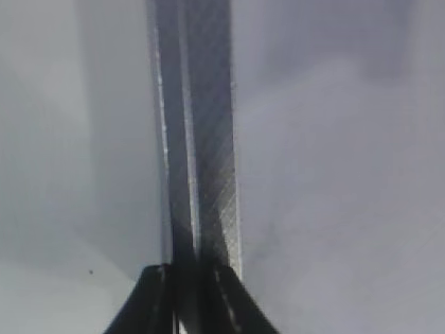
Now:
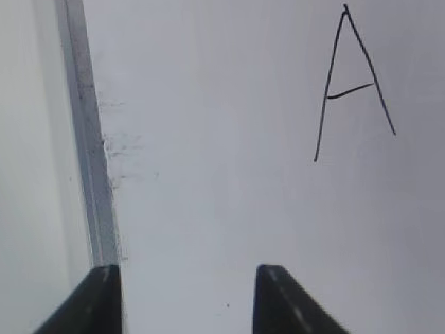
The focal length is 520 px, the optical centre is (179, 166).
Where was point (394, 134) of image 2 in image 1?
out of view
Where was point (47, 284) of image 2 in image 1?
out of view
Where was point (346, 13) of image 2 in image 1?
out of view
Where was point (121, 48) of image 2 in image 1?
[306, 193]
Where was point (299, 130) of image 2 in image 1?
out of view
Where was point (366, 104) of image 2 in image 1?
out of view
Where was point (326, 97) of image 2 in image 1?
out of view
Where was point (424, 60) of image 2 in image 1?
out of view
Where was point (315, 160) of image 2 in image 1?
out of view
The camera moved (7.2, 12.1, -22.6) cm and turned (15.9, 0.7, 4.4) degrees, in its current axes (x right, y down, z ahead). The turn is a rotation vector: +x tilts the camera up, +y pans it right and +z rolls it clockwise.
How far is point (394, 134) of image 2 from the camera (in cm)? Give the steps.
Same point in image 1: out of view, so can't triangulate
Depth by eye ≈ 37.9 cm
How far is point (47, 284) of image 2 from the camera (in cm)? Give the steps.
Same point in image 1: out of view, so can't triangulate
Depth by eye ≈ 34.1 cm
